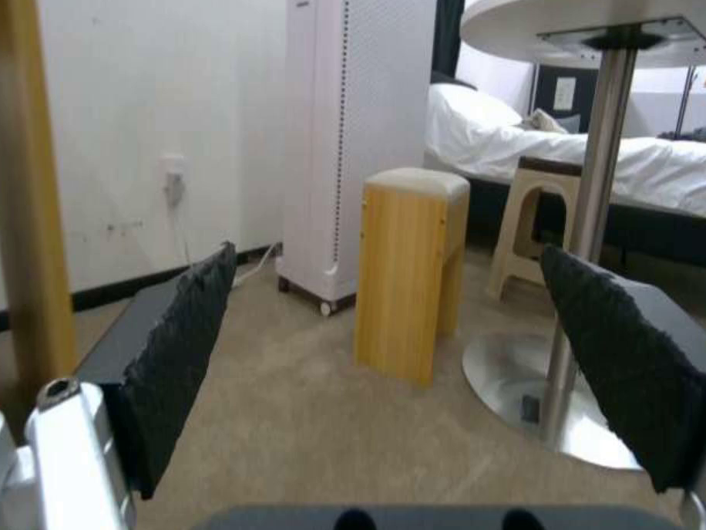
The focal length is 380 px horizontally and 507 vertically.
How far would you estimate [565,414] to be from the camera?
957 mm

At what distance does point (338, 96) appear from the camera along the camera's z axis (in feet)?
3.908

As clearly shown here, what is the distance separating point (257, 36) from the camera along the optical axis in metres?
1.623

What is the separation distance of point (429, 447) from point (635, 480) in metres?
0.446

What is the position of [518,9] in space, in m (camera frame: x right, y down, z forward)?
(0.344, -0.398, 0.767)

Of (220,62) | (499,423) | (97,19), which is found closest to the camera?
(499,423)

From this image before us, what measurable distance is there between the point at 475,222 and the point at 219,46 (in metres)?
1.561

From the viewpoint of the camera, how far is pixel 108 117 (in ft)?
4.087

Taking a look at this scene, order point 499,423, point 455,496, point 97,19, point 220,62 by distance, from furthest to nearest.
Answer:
point 220,62
point 97,19
point 499,423
point 455,496

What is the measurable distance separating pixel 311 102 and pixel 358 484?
0.924 m

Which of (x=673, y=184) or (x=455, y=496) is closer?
(x=455, y=496)

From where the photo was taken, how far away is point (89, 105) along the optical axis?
3.944ft

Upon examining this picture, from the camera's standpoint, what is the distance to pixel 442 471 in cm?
79.1

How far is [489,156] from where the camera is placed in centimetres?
209.9

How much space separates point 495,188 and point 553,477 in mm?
1517

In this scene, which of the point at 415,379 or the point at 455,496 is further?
the point at 415,379

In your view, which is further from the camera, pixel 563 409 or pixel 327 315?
pixel 327 315

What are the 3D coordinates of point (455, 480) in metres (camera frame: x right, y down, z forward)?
(0.213, 0.334, 0.773)

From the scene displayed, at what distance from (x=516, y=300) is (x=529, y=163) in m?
0.444

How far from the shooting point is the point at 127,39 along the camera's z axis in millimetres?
1255

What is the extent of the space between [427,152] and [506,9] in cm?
155.8

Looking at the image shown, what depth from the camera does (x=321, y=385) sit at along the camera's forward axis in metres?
1.024

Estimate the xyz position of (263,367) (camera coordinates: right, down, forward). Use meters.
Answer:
(-0.252, 0.218, 1.070)
